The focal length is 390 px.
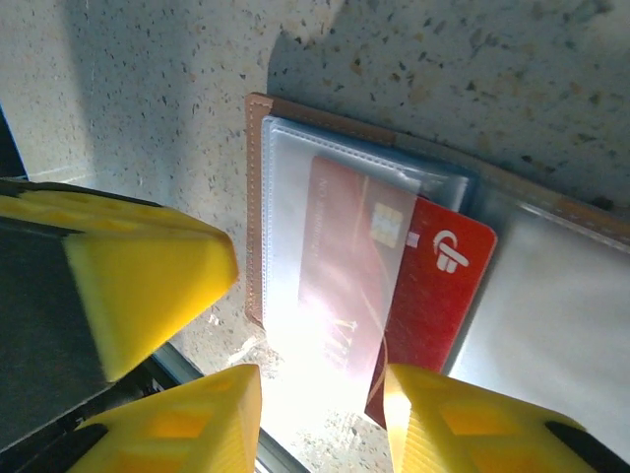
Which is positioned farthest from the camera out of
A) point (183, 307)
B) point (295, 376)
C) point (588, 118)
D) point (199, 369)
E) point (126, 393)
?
point (126, 393)

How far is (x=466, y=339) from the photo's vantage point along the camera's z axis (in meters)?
0.099

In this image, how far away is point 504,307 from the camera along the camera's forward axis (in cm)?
8.9

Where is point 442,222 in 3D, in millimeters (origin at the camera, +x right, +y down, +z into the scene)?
(30, -4, 91)

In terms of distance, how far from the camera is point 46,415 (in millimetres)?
87

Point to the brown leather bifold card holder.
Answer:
(258,197)

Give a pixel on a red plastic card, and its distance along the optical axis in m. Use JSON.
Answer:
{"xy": [443, 286], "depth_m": 0.097}

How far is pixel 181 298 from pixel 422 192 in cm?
6.5

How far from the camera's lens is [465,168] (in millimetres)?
95

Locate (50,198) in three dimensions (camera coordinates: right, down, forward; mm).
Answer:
(-77, -12, 110)

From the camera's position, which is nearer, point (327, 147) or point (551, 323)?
point (551, 323)

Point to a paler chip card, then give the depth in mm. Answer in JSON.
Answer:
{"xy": [354, 297], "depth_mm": 117}

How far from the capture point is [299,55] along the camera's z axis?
11.8 cm

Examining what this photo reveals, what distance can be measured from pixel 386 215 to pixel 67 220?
0.078 m

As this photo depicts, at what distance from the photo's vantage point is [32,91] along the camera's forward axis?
326 millimetres

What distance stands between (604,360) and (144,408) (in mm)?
91

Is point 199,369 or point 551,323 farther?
point 199,369

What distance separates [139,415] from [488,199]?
0.281 feet

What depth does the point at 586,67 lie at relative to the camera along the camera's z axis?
0.072m

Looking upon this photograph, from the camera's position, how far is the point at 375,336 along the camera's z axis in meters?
0.118
